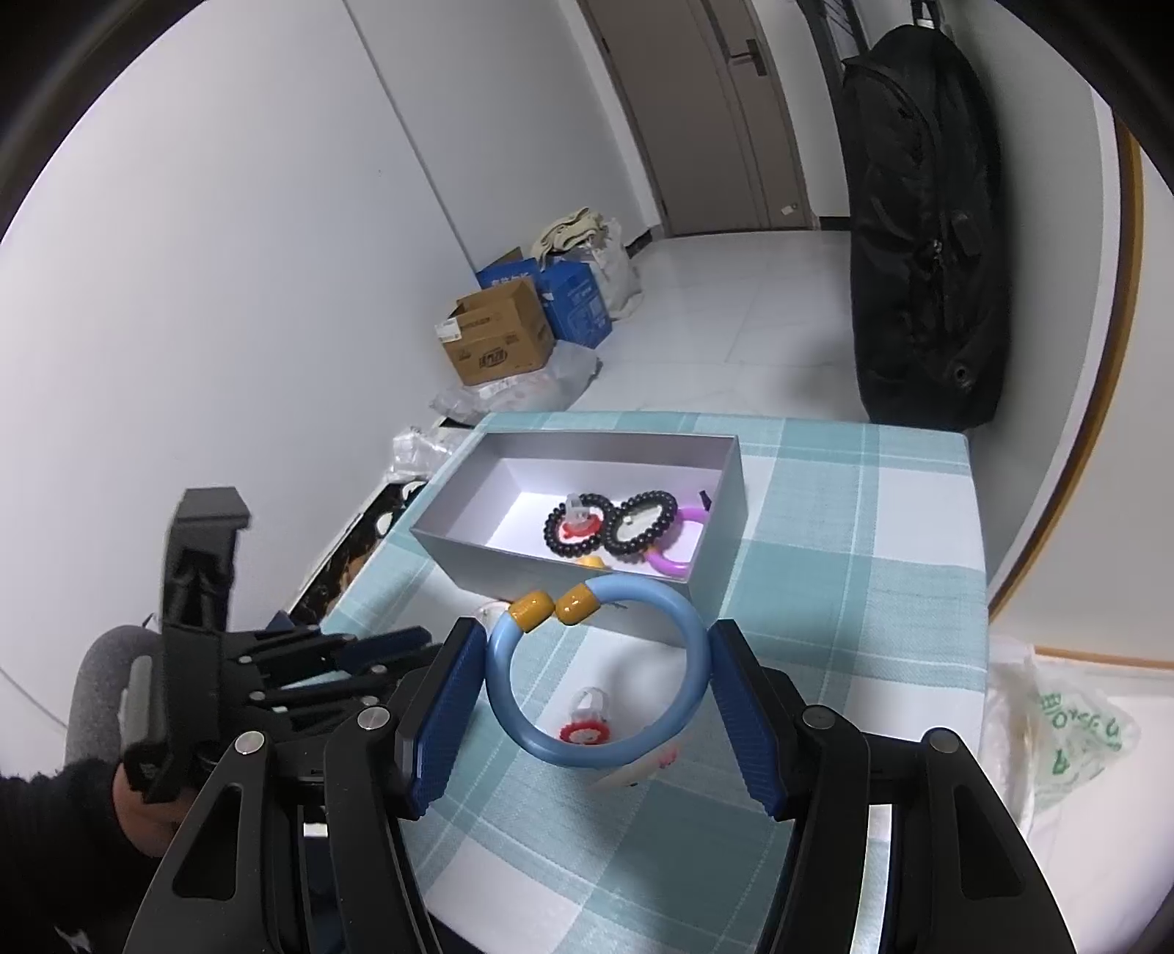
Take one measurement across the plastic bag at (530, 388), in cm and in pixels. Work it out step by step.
Real size ≈ 44.8 cm
Edge pixels: (456, 420), (599, 359)
Size in the image = sqrt((599 - 456)^2 + (420 - 359)^2) = 155 px
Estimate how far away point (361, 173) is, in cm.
84.9
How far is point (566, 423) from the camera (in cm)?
41.2
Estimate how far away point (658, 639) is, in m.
0.229
